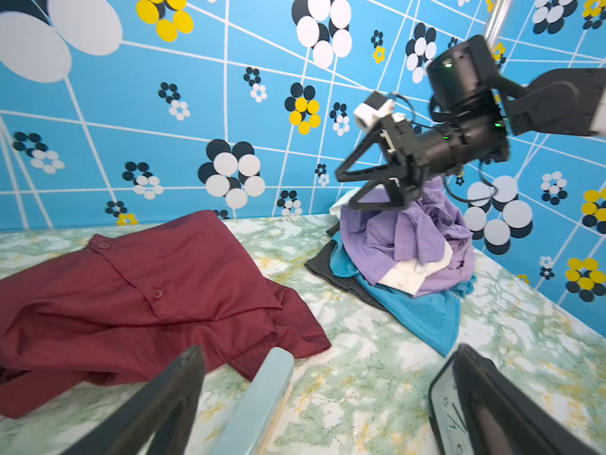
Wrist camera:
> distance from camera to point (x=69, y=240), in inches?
20.8
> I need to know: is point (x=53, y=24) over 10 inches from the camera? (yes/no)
yes
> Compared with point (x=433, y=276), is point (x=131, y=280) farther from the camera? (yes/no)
no
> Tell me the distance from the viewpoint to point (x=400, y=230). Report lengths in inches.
20.9
